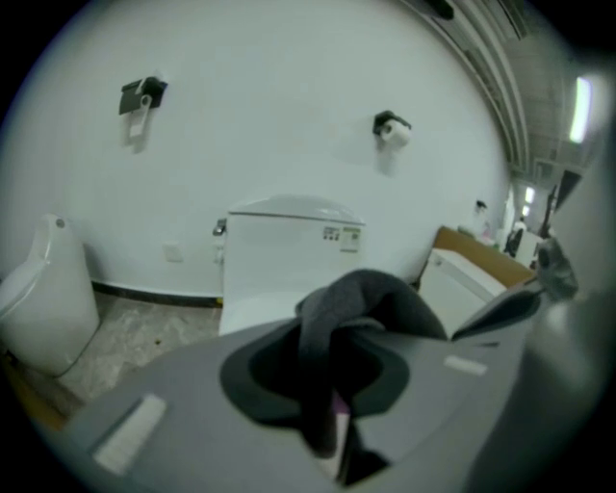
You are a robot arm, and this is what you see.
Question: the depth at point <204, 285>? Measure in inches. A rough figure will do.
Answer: The depth is 25 in.

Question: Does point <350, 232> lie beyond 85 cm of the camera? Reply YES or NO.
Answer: NO.

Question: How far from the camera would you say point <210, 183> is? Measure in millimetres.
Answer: The depth is 477 mm.

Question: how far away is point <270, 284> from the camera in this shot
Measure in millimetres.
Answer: I'd say 341 mm.

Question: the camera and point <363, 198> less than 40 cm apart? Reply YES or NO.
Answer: NO.

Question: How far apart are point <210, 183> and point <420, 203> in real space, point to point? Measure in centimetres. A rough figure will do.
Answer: Close to 116 cm.

